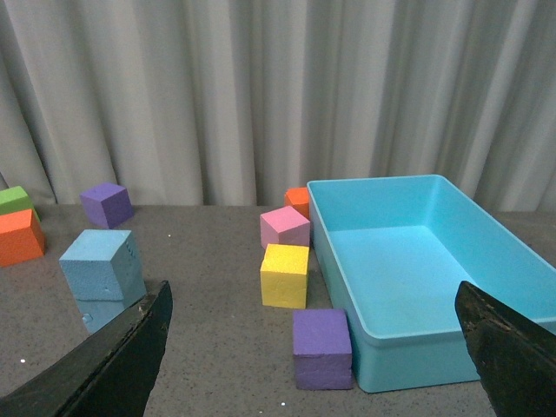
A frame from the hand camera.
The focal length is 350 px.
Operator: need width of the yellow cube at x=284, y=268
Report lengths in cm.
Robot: 5.8 cm, roughly.
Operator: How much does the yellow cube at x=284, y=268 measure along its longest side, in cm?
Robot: Roughly 8.2 cm at its longest.
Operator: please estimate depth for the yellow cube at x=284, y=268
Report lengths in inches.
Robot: 17.3 in.
